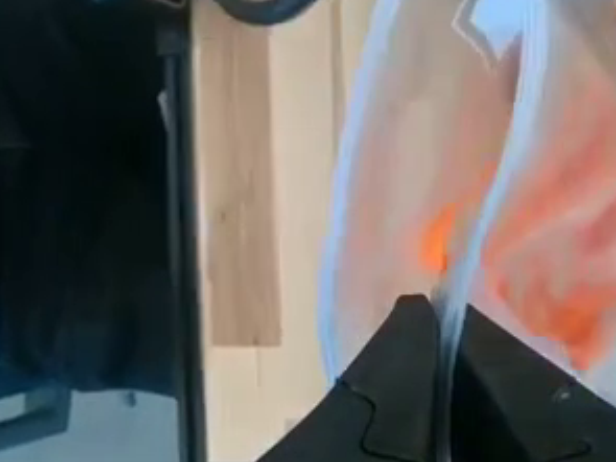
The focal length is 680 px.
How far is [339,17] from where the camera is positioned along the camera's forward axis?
344 millimetres

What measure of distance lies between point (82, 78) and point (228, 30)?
1.084 feet

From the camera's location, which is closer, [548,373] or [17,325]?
[548,373]

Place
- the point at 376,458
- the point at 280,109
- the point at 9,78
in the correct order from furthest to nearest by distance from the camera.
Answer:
1. the point at 9,78
2. the point at 280,109
3. the point at 376,458

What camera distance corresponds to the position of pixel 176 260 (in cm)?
39.9

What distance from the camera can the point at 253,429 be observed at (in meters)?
0.37

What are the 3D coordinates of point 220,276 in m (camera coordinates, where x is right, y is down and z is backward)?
(-0.047, 0.025, -0.382)

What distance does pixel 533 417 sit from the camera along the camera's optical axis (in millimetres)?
66

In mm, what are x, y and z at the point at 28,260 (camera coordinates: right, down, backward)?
(-272, 28, -697)

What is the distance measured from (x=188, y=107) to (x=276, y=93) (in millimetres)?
60

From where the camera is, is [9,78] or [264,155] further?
[9,78]

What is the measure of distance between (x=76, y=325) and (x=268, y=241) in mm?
380

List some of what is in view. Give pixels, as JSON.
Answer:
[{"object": "clear plastic bag", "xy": [422, 84]}]

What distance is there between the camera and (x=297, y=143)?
35.7 centimetres

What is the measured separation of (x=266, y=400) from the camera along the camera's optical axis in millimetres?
366

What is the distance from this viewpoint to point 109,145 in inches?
25.93

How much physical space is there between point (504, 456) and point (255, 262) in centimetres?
30.4

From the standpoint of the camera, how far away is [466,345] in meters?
0.09
